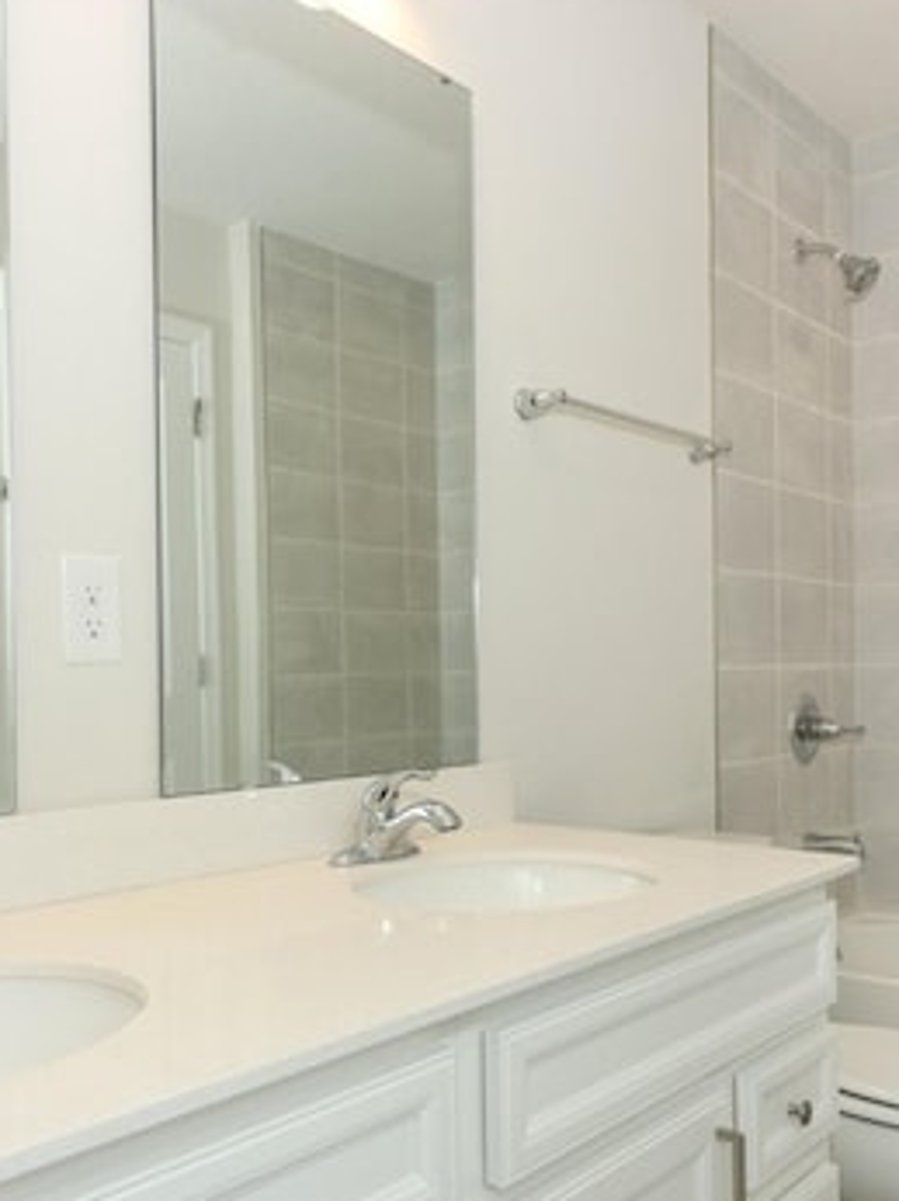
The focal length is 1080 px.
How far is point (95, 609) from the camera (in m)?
1.159
